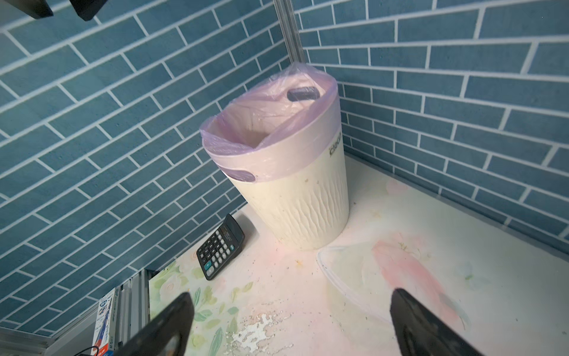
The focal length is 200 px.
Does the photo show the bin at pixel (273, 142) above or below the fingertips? Above.
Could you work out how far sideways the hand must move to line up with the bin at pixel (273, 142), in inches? Left 0.7 in.
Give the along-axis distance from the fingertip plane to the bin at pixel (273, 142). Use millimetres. 209 mm.
